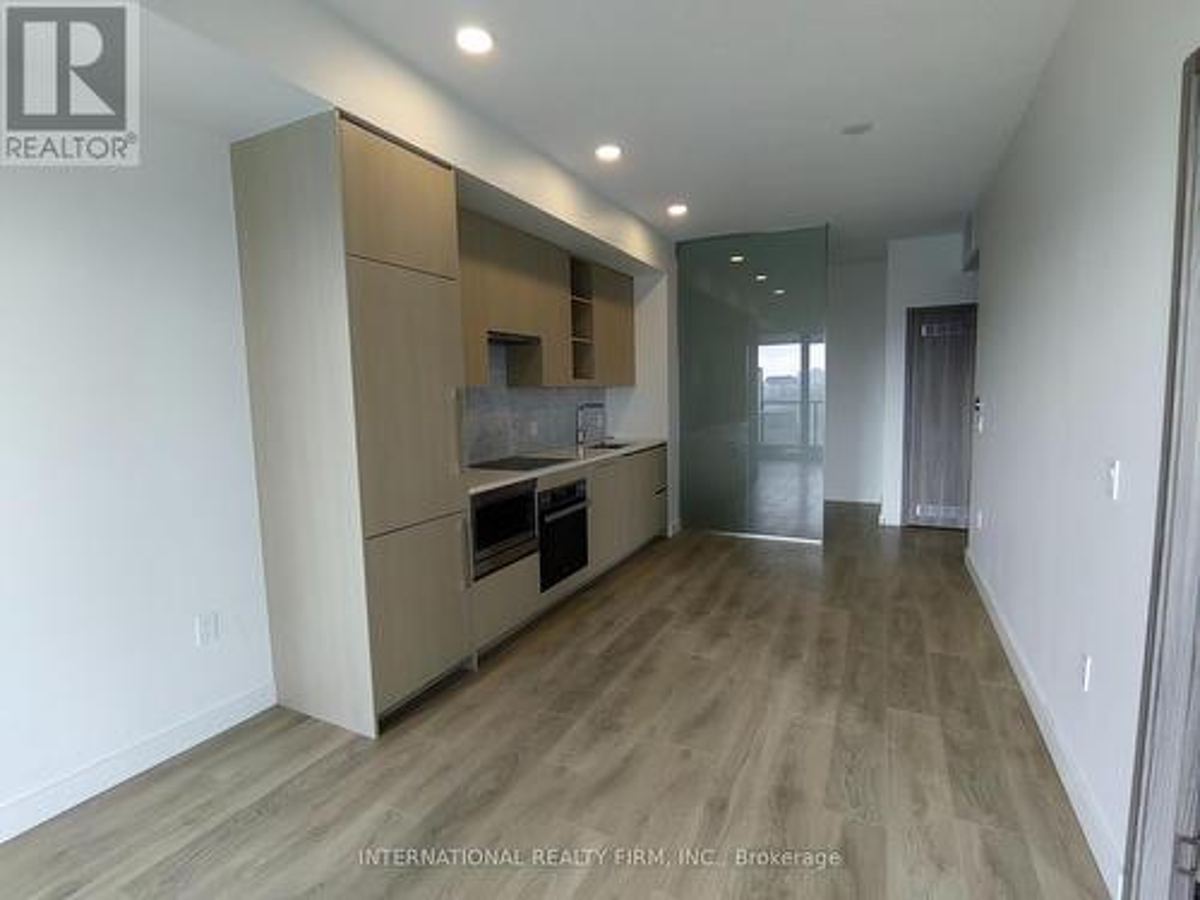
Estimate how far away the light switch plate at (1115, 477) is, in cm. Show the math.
Edge pixels: (1114, 460), (1114, 500)
Real size ≈ 11.5 cm
Apparent size = 500 - 460 = 40 px
Focal length ≈ 590 px
Depth = focal length * real size / apparent size = 590 * 11.5 / 40 = 169.6 cm
